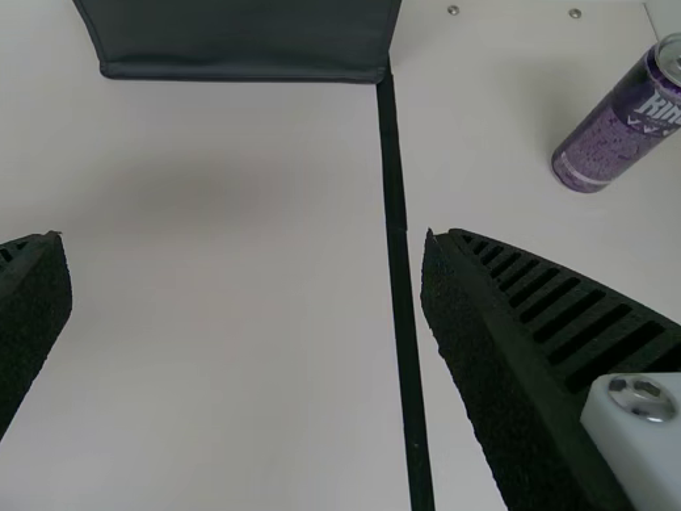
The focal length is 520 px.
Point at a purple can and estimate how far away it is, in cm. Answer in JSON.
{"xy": [656, 97], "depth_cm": 36.9}
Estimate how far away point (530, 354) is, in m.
0.076
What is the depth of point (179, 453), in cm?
39.1
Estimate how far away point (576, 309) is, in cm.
8.3
